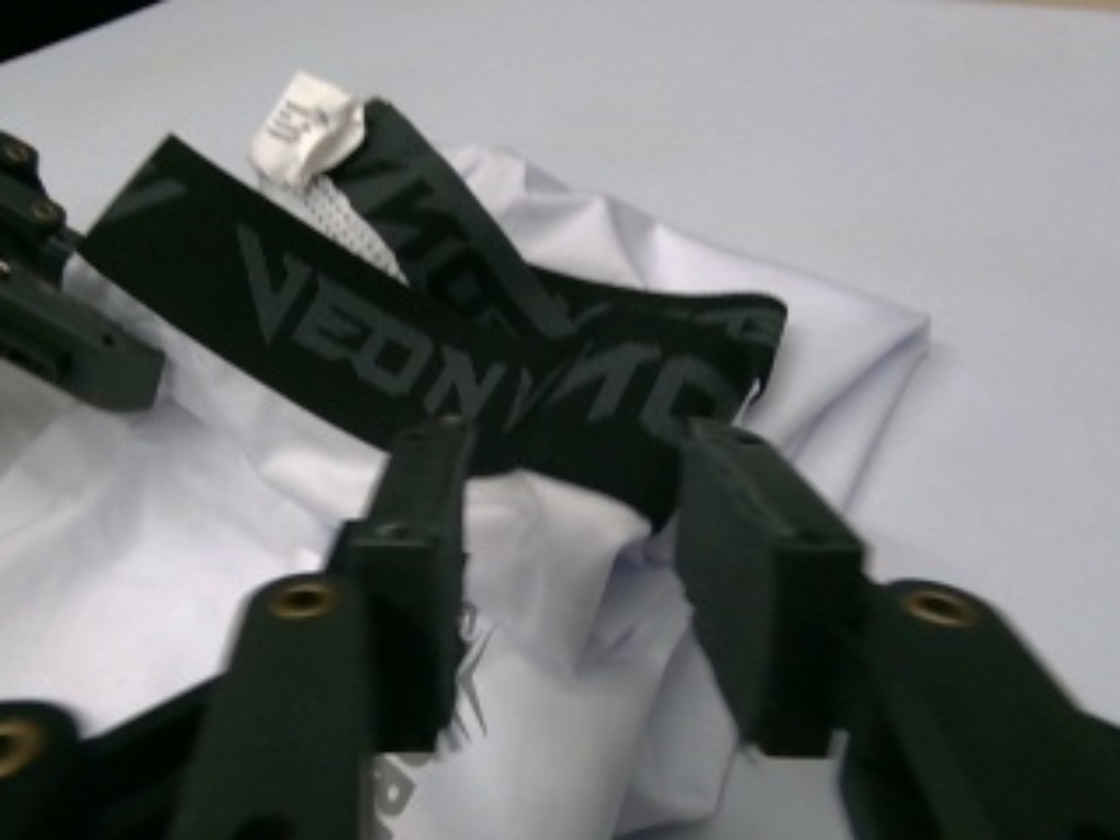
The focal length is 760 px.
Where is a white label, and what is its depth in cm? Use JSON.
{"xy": [313, 131], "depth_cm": 17.4}
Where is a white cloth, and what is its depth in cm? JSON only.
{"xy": [169, 505], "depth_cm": 19.1}
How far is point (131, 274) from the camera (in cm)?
16.6
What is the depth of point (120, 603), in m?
0.177
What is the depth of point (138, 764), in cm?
6.2
